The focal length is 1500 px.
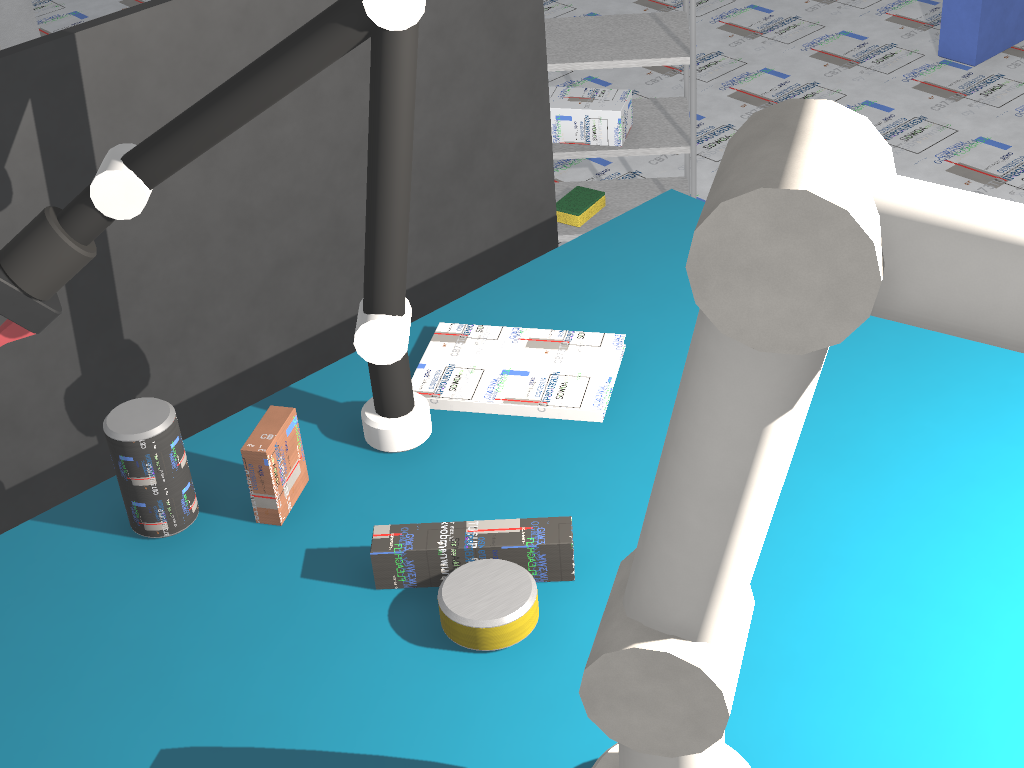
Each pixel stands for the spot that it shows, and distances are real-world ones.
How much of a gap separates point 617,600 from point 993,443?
0.606 meters

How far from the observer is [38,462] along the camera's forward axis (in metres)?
1.720

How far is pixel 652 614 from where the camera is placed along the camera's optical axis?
938 mm

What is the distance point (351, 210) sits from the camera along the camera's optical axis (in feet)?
6.200

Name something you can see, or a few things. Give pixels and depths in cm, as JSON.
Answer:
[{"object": "box", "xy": [275, 465], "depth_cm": 138.9}]

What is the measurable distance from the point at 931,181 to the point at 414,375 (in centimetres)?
203.0

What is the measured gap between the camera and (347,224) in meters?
1.894

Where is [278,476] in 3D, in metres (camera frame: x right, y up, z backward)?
(-0.218, -0.086, -1.398)

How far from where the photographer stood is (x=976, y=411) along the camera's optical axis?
58.48 inches

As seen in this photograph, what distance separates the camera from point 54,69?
1.546 metres

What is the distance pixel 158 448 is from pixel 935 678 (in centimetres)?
70.1

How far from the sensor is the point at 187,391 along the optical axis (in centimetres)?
182.6

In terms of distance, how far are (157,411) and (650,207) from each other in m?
0.757

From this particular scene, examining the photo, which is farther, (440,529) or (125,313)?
(125,313)

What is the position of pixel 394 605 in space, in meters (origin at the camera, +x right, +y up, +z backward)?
(-0.103, -0.194, -1.314)

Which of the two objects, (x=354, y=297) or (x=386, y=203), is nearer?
(x=386, y=203)

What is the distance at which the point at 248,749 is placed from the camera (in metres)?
1.189
